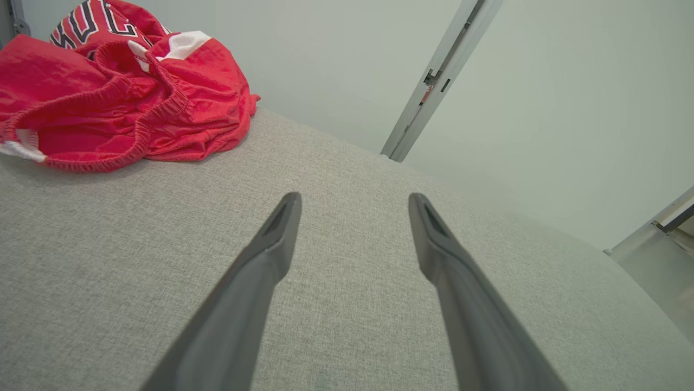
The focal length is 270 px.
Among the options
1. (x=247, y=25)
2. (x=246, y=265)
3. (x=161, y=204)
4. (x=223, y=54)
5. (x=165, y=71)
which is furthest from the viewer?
(x=247, y=25)

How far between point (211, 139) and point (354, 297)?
0.212m

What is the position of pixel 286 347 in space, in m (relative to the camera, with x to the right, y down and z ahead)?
(-0.041, 0.107, 0.173)

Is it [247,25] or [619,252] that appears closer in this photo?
[247,25]

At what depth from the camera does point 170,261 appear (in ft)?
0.603

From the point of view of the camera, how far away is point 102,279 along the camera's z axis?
160mm

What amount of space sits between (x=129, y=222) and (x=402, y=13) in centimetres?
63.6

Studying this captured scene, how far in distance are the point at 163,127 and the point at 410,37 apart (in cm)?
56.8

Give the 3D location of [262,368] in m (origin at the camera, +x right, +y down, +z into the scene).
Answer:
(-0.053, 0.113, 0.160)

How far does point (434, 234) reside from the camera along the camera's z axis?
0.272ft

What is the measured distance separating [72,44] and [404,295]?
0.418 meters

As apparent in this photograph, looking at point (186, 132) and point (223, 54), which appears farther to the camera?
point (223, 54)

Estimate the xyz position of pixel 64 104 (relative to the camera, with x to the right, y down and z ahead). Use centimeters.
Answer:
(-22.0, -6.4, 19.2)

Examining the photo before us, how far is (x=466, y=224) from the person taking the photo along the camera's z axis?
0.378 metres

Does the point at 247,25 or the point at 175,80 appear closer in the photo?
the point at 175,80

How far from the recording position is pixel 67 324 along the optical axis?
0.138 m

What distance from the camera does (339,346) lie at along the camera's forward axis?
0.612 feet

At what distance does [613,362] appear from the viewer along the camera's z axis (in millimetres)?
280

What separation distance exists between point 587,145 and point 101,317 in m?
1.052

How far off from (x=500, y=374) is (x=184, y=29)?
2.627 ft

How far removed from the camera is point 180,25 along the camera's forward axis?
1.970 ft

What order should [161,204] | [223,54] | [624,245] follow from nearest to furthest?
[161,204] → [223,54] → [624,245]

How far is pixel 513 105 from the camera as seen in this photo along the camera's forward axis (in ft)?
2.259
